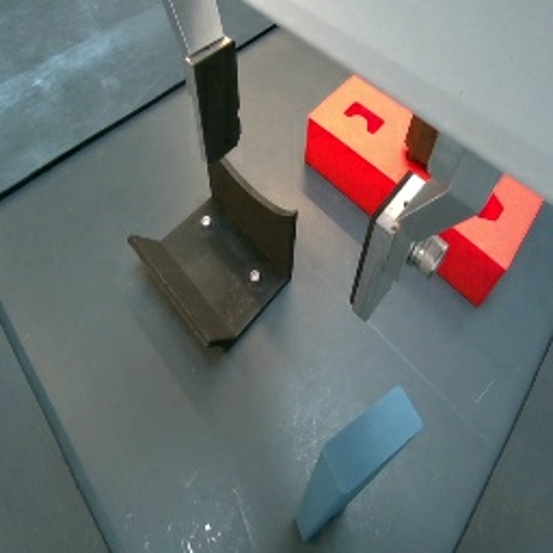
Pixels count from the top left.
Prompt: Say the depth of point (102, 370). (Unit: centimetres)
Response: Somewhere near 30.1cm.

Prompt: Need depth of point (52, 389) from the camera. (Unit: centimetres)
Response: About 29.3cm from the camera.

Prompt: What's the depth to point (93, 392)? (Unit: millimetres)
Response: 292mm, roughly.

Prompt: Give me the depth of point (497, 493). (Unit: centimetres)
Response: Around 24.8cm.

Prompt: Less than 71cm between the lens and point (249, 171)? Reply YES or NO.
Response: YES

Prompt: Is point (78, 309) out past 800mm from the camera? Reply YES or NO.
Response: NO

